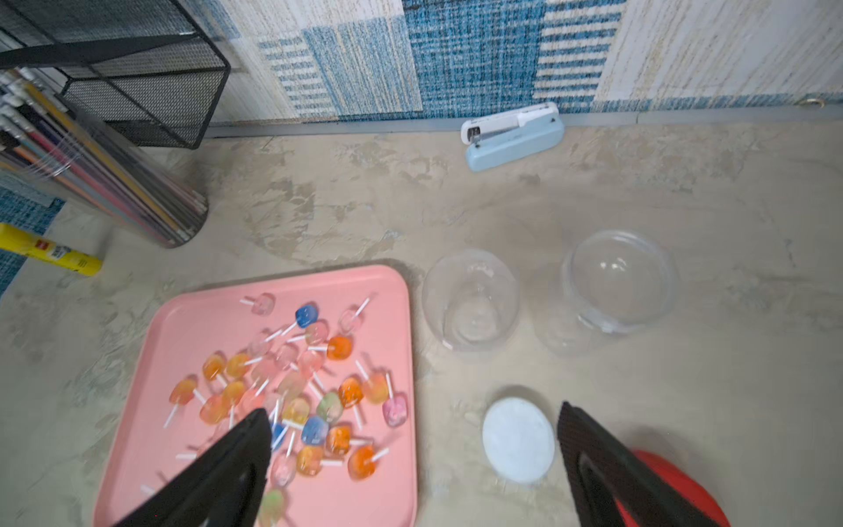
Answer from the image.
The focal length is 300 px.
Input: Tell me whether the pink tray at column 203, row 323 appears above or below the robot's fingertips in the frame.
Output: Above.
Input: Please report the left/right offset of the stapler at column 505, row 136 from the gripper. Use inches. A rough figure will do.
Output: 4 in to the right.
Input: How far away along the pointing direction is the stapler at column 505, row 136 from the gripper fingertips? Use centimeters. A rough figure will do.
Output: 29 cm.
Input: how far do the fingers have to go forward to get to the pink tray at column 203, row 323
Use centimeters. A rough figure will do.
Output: 21 cm.
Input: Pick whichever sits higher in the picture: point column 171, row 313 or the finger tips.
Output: Point column 171, row 313.
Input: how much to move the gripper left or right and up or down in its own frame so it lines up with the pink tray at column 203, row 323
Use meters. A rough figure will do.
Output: 0.25 m to the left, then 0.12 m down.
